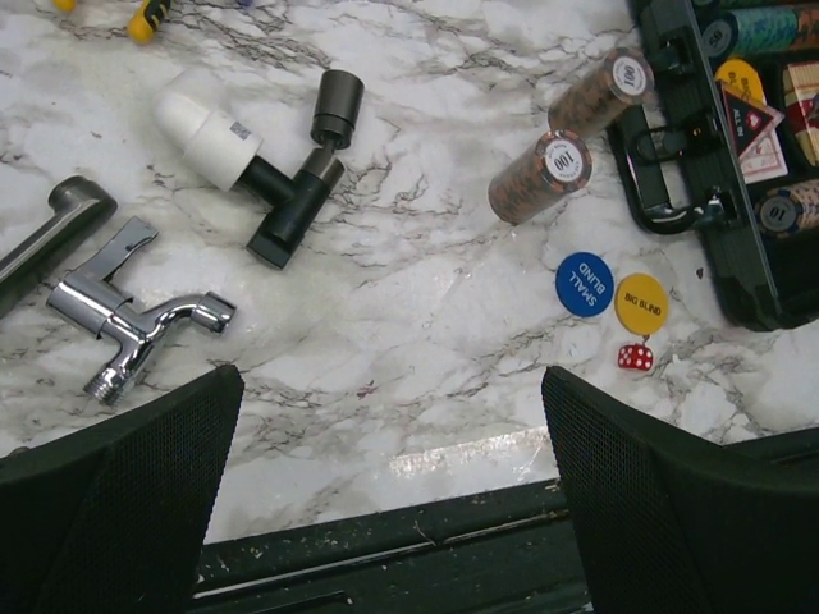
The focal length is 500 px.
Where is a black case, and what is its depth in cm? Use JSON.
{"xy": [765, 280], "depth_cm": 36.6}
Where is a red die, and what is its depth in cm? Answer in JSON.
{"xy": [635, 357], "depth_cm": 36.3}
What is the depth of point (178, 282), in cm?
29.2
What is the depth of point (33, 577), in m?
0.069
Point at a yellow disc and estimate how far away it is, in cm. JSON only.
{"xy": [641, 303], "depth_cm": 38.4}
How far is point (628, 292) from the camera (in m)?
0.382
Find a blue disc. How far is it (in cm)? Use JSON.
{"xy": [584, 282], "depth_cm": 37.0}
